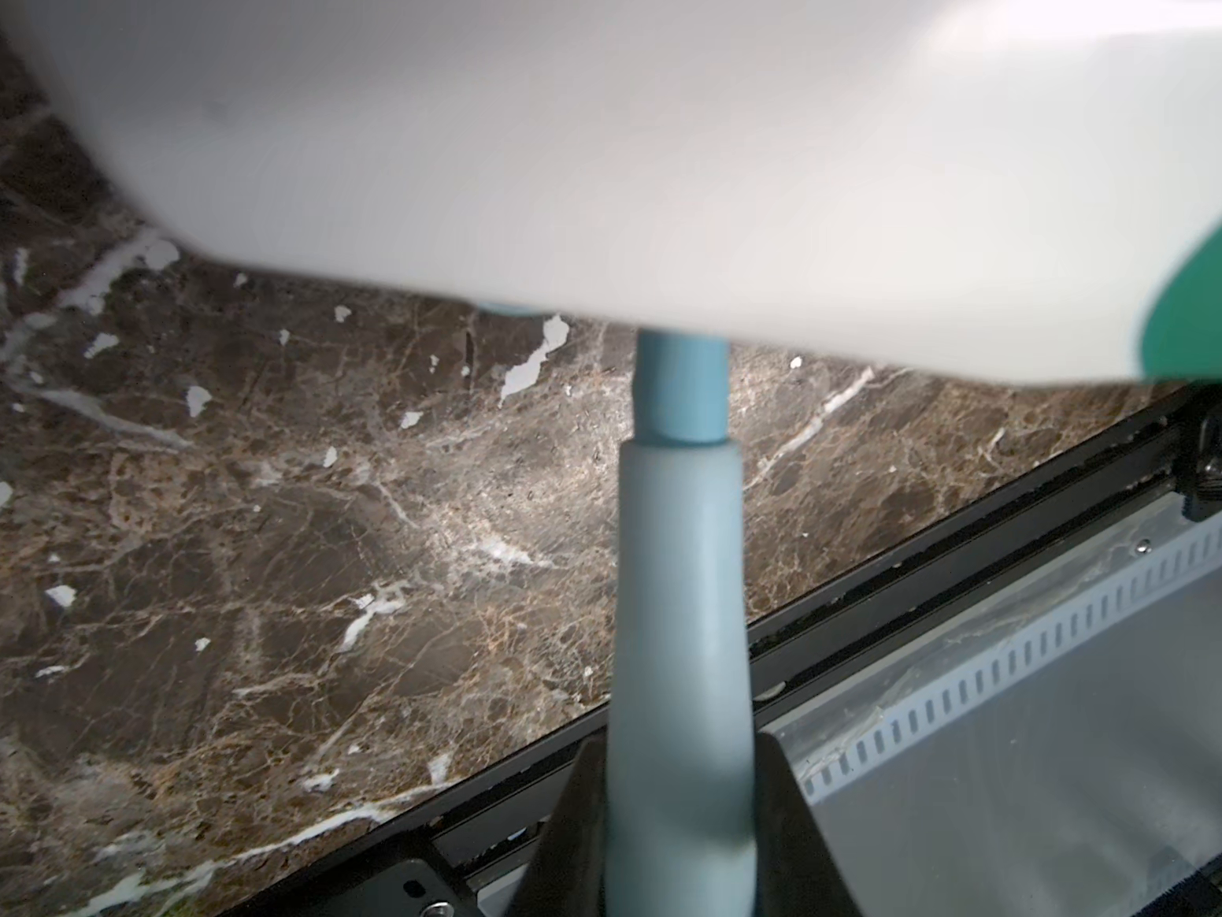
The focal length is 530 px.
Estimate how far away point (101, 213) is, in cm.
13.0
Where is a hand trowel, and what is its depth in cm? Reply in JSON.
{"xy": [676, 614], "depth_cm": 6.7}
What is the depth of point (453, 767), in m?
0.215
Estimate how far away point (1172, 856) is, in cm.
46.7
